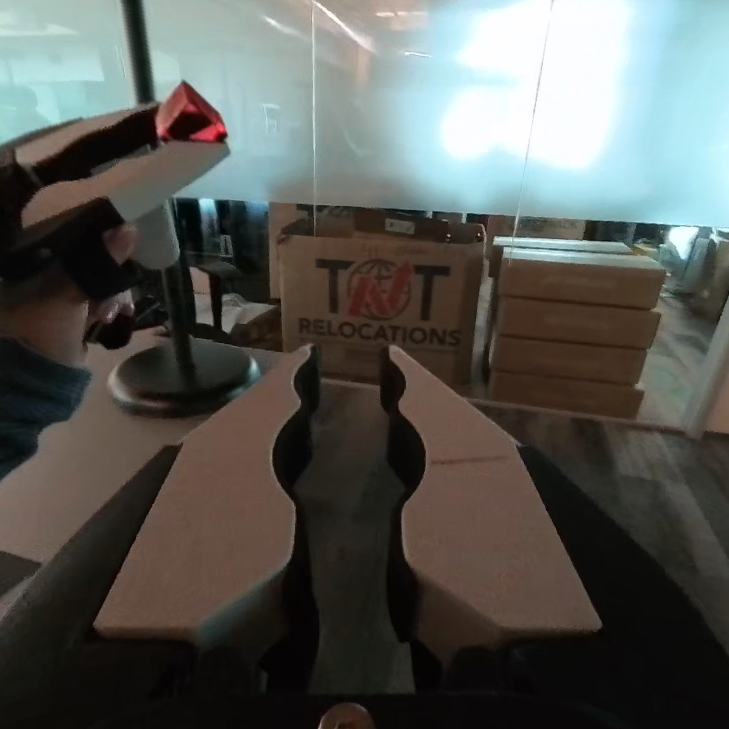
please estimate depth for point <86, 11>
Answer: 2.32 m
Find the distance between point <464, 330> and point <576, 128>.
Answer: 1.01 m
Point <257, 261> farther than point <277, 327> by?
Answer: 0.71 m
